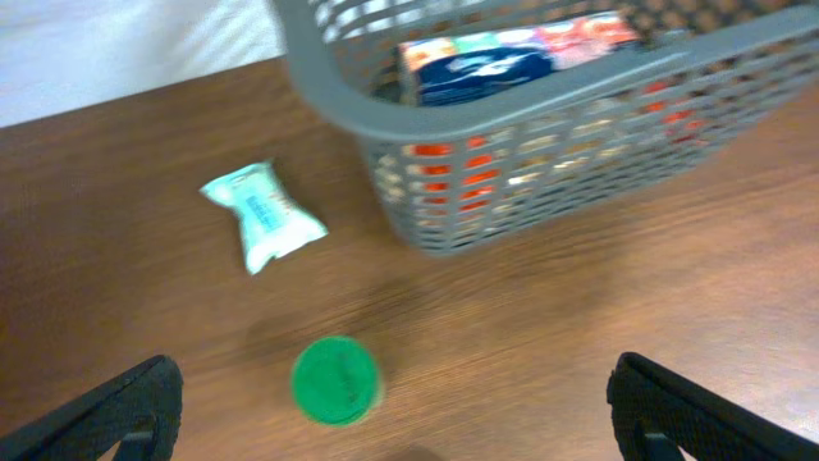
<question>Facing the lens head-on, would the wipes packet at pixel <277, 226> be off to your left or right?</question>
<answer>right</answer>
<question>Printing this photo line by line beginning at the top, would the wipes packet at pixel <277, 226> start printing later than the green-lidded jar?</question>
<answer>no</answer>
